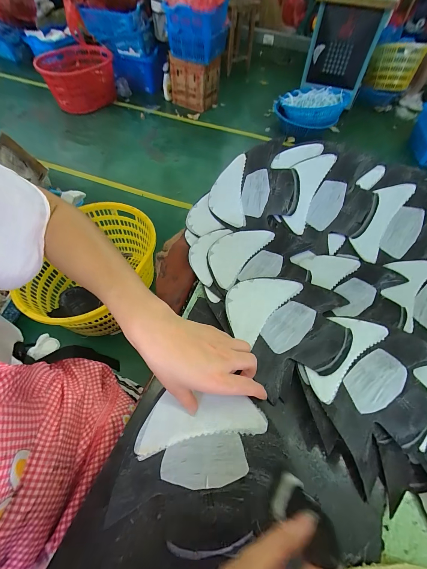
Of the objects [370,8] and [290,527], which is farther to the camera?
[370,8]

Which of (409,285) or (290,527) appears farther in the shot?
(409,285)

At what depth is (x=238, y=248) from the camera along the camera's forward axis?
44.5 centimetres

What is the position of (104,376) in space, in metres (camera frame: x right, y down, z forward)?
(-0.189, 0.160, 0.425)

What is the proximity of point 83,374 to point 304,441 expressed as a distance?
340 mm

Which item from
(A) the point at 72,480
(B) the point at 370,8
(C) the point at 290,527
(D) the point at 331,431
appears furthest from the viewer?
(B) the point at 370,8

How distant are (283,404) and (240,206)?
1.178ft

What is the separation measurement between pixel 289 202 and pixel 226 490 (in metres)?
0.451

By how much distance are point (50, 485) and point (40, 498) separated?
0.013m

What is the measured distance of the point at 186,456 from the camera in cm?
26.9

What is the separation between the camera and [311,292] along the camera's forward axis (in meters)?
0.389

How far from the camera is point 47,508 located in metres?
0.273

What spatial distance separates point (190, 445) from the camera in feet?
0.903

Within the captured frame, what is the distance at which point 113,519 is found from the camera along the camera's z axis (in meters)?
0.238

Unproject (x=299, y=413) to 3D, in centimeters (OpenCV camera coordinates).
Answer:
(10.9, 16.2, 29.9)

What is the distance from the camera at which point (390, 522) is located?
261 mm

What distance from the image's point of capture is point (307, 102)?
2289mm

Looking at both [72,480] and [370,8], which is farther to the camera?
[370,8]

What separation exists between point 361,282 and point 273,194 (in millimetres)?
226

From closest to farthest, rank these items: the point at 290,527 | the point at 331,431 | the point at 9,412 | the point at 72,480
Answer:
the point at 290,527, the point at 9,412, the point at 331,431, the point at 72,480

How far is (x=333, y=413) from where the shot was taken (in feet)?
0.872

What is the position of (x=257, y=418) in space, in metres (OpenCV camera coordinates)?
(0.054, 0.163, 0.290)

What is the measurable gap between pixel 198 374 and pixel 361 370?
0.216 m
